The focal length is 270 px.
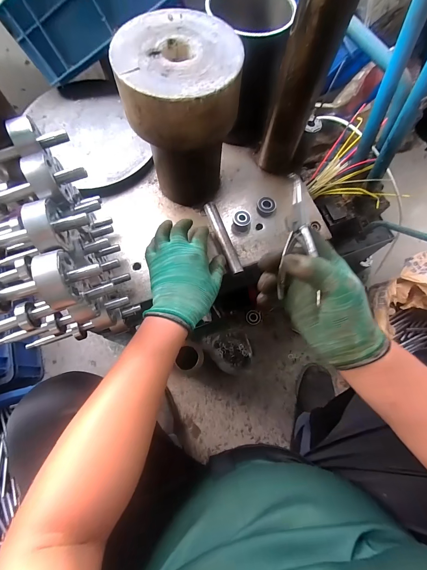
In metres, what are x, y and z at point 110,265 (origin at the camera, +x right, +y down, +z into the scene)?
(-0.137, -0.027, 0.356)

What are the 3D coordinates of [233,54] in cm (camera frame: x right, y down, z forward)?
(2.3, -25.5, 29.6)

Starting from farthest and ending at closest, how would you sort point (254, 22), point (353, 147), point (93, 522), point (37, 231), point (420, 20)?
point (353, 147) → point (254, 22) → point (420, 20) → point (93, 522) → point (37, 231)

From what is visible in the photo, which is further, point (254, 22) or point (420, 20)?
point (254, 22)

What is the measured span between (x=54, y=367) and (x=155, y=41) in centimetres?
83.4

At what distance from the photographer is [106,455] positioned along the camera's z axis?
0.285m

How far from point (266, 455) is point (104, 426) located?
0.875ft

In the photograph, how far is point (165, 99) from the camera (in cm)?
27.5

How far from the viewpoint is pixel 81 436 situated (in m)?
0.287

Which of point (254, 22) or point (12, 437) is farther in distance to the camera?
point (254, 22)

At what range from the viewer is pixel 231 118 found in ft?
1.093

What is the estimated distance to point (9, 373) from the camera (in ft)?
2.162

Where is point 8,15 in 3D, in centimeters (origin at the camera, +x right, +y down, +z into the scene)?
(-33.3, -43.7, 43.3)

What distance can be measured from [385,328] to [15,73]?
1.208 meters

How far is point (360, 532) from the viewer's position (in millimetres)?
257

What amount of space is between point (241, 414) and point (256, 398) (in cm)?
6.3

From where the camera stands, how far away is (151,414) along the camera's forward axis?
0.327 metres

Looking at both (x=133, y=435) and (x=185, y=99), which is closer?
(x=185, y=99)

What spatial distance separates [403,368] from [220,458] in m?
0.305

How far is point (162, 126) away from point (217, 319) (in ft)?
2.011

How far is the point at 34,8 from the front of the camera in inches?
16.97

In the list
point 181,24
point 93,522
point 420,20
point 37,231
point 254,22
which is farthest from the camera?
point 254,22

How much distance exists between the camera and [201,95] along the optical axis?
0.276m
